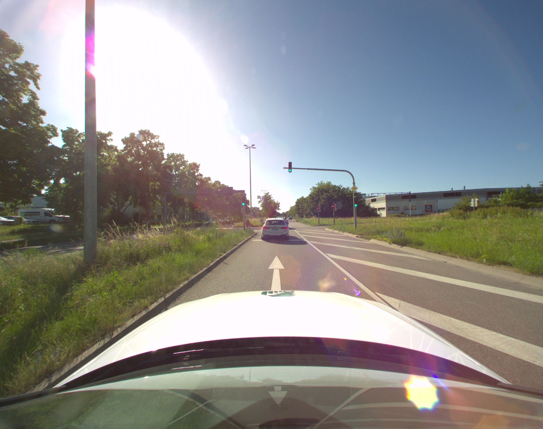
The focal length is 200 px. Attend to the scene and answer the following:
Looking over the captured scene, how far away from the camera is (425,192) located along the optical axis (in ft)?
212

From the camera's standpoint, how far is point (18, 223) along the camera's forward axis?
2488 cm

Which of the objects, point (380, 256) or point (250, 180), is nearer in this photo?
point (380, 256)

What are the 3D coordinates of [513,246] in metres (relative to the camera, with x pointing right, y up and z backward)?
(7.59, -1.05, -6.48)

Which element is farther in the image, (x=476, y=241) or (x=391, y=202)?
(x=391, y=202)

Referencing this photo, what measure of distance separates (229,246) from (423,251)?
8.03 meters

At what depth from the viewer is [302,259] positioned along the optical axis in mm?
7094

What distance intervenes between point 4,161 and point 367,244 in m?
28.1

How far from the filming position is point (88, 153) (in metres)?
4.94

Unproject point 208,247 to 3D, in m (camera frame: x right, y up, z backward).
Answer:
(-2.51, -1.28, -7.58)

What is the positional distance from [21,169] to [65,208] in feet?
45.6

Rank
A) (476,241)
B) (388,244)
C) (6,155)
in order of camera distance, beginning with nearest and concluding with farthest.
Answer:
(476,241)
(388,244)
(6,155)

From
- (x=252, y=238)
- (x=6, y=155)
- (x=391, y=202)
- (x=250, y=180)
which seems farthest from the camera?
(x=391, y=202)

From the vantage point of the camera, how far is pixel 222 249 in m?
8.34

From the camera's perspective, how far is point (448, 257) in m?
6.84

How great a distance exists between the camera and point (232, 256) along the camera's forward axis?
7863 millimetres

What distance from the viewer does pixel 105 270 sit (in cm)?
445

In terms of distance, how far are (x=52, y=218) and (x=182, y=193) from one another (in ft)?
57.3

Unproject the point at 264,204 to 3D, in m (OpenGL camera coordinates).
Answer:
(-4.30, 3.16, -77.65)

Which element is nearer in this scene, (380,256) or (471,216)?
(380,256)

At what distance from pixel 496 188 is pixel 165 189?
8408 cm

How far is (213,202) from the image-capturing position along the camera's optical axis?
64.3 metres

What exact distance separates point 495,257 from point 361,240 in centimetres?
693
